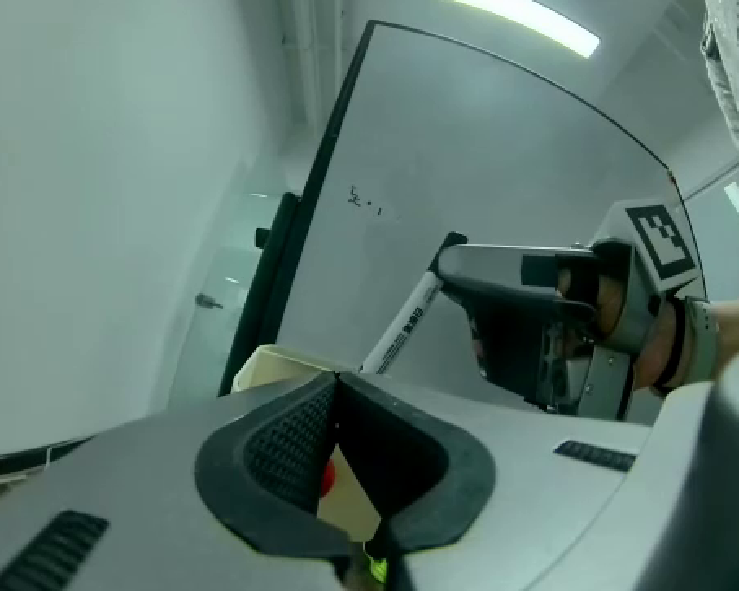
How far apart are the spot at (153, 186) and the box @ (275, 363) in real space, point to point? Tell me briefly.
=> It comes to 155.0 centimetres.
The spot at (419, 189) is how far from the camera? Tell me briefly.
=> 30.6 centimetres from the camera.
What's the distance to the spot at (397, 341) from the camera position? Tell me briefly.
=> Roughly 17.7 centimetres.
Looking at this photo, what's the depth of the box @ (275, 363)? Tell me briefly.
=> I'd say 18.7 centimetres.
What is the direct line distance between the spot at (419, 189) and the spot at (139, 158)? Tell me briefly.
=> Around 147.2 centimetres, point to point.
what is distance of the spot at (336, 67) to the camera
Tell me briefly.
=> About 191.5 centimetres.
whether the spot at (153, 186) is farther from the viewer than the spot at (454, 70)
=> yes
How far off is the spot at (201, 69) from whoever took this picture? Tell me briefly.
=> Somewhere near 93.4 centimetres.
